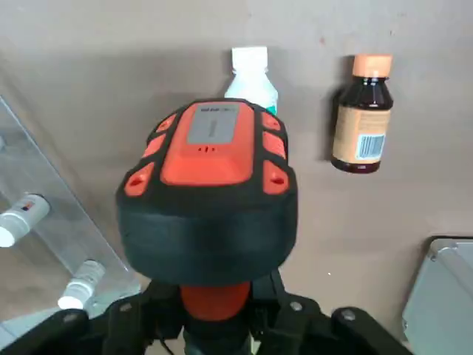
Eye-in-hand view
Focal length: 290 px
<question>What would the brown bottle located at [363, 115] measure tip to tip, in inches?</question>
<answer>Approximately 3.8 in.</answer>
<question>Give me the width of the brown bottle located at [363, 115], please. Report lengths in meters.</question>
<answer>roughly 0.040 m</answer>
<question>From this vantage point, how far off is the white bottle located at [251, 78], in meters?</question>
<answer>It's 0.227 m away.</answer>
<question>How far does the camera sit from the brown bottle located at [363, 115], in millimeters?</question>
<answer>235 mm or so.</answer>
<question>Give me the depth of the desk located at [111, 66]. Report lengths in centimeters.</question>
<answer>25.6 cm, roughly.</answer>
